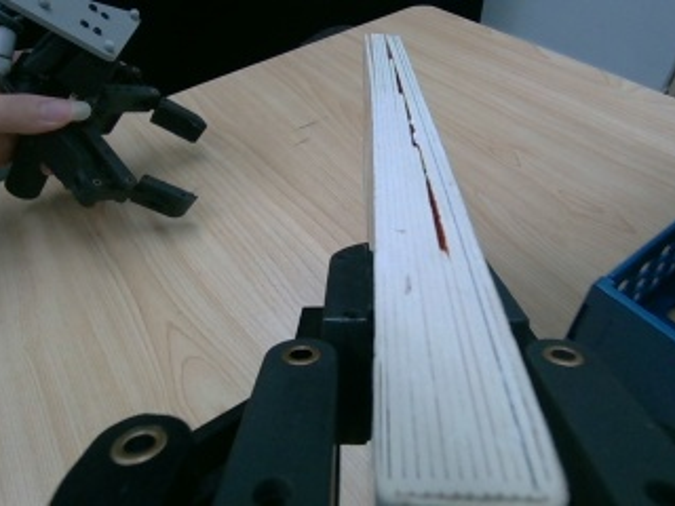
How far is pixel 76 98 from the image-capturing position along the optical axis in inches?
11.77

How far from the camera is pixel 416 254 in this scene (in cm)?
8.8

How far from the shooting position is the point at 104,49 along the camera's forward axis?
279 millimetres

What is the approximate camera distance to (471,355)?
0.067 metres

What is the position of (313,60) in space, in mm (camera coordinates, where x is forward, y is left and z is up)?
(517, 27, 217)

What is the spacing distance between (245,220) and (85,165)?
0.108 metres

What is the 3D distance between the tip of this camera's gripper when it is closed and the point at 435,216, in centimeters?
2.0

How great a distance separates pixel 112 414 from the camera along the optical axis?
0.252m

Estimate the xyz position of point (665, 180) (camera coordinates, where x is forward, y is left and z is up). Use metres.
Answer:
(0.332, -0.249, 0.055)

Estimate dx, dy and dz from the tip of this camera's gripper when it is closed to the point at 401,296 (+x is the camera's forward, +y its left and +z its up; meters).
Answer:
(-0.034, 0.004, -0.001)

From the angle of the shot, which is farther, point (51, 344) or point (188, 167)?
point (188, 167)

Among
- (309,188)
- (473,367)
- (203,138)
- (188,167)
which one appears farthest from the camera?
(203,138)

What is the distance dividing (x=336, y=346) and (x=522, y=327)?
0.107ft

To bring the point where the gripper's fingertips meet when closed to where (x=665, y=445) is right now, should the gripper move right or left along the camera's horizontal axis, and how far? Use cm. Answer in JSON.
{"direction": "right", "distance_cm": 2.4}

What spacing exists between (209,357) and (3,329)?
14.1 centimetres

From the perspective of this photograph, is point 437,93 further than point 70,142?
Yes

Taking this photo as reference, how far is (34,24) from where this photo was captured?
0.274 metres

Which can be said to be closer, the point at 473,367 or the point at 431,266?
the point at 473,367

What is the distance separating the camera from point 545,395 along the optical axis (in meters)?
0.064

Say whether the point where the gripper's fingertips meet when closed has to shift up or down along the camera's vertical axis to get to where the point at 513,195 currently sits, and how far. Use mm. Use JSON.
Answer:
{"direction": "up", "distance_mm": 50}

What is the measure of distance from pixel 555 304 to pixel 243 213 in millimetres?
227

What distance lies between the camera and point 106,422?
9.84 inches

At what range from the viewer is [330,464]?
0.053m

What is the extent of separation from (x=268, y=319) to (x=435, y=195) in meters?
0.193

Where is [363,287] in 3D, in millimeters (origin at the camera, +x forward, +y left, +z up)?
(90, -5, -7)

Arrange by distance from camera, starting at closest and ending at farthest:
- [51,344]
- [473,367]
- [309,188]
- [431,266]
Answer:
[473,367] → [431,266] → [51,344] → [309,188]

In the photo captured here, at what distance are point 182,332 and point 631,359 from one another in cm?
23.7
